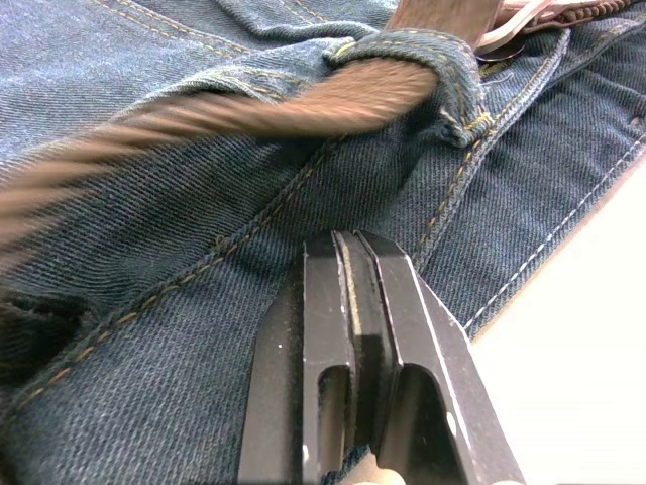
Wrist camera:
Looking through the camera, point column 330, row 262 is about 0.072 metres away.
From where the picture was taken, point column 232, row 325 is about 0.084 metres away.
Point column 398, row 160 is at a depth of 0.104 metres.
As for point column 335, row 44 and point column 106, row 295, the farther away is point column 335, row 44.
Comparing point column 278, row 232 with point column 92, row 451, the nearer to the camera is point column 92, row 451.
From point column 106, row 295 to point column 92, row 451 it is 0.027 metres.
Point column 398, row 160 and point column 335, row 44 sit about 0.035 metres from each other.
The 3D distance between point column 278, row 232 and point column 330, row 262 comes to 0.026 metres.
